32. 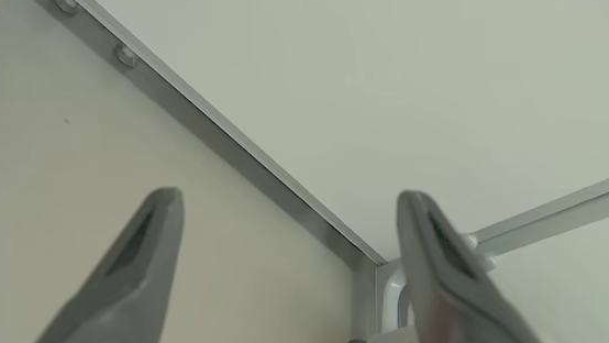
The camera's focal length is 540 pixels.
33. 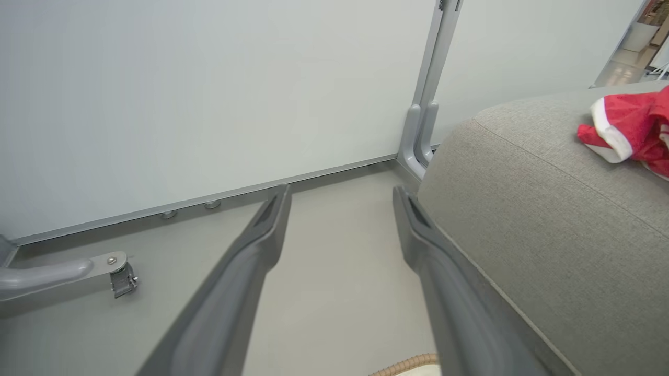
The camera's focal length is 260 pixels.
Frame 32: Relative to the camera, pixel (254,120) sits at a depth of 30.1 inches.
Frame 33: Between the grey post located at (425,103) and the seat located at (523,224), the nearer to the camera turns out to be the seat.
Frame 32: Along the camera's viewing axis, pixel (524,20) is 24.7 inches out.
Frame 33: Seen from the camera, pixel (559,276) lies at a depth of 13.0 inches.
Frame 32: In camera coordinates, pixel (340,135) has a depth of 30.3 inches.
